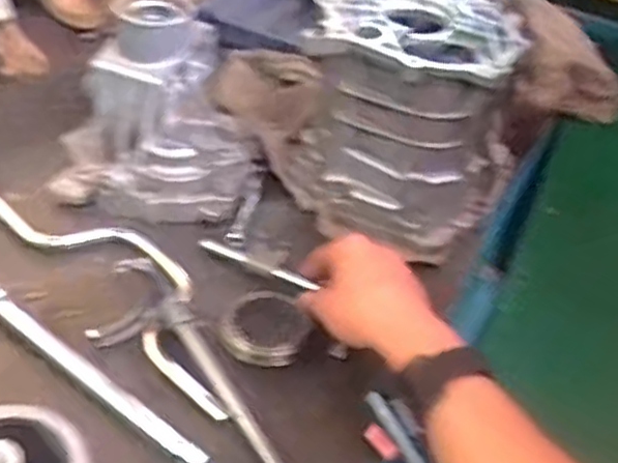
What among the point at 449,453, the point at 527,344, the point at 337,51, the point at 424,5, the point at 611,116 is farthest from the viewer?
the point at 527,344

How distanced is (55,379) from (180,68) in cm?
29.9

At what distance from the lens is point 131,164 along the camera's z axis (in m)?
0.701

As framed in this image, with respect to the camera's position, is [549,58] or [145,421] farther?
[549,58]

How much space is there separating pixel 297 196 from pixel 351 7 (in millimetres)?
180

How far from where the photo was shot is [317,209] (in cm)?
74.7

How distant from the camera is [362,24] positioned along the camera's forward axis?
0.687 m

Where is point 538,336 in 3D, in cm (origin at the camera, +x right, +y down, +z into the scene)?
(45.7, 20.9, 157.5)

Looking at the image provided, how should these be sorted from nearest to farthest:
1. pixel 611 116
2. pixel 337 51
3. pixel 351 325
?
1. pixel 351 325
2. pixel 337 51
3. pixel 611 116

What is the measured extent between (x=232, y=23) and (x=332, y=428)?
0.584 meters

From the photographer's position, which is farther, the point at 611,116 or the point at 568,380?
the point at 568,380

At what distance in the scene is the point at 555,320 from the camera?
1531 mm

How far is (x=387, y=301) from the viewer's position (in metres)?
0.541

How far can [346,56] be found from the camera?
65.3 cm

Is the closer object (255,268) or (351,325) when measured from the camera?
(351,325)

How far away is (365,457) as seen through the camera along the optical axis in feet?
1.742

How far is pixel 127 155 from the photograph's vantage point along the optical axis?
705 millimetres

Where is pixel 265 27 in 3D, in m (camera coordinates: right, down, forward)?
(-0.052, -0.243, 0.939)

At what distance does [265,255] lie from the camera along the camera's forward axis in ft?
2.167

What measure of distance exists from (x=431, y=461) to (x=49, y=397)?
0.271m

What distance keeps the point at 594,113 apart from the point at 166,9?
44.0 centimetres

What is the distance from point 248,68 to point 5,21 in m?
0.269

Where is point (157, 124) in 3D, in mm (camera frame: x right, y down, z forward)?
(-136, -96, 703)
